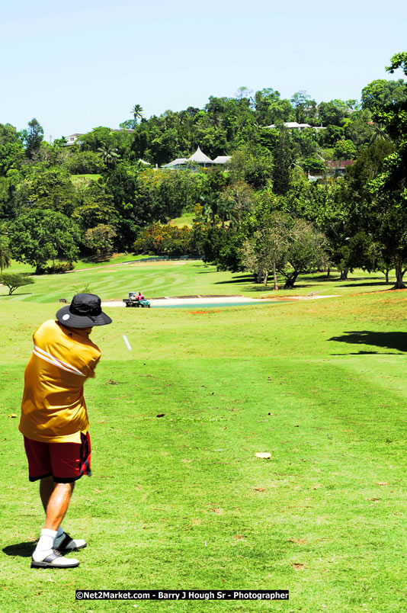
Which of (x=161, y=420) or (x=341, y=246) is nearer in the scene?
(x=161, y=420)

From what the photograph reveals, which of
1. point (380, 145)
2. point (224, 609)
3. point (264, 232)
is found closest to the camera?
point (224, 609)

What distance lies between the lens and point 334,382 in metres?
15.8

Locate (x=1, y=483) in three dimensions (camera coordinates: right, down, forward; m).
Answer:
(-2.68, 2.34, 8.41)

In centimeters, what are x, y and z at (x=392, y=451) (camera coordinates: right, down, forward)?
(290, 222, 968)

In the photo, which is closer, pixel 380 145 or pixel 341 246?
pixel 380 145

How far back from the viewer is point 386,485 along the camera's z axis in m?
8.16

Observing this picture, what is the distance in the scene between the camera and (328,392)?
1448 centimetres

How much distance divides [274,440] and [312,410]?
7.96 ft

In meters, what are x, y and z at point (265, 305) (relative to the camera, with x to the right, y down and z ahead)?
(5.09, -0.09, 51.81)

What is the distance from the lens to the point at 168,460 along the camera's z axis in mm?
9398

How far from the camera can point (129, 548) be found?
629 cm

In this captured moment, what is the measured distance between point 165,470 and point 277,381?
26.0 feet

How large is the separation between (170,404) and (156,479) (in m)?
5.08

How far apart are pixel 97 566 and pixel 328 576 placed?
6.93ft

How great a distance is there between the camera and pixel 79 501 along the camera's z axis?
7730mm

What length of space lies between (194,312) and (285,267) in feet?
111

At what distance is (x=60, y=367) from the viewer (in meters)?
6.06

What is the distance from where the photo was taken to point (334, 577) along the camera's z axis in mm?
5617

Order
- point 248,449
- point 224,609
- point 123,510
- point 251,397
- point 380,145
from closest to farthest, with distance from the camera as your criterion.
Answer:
1. point 224,609
2. point 123,510
3. point 248,449
4. point 251,397
5. point 380,145

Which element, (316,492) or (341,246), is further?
(341,246)

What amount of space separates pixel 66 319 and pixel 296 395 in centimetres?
909

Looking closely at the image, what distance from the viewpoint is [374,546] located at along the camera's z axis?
20.6ft
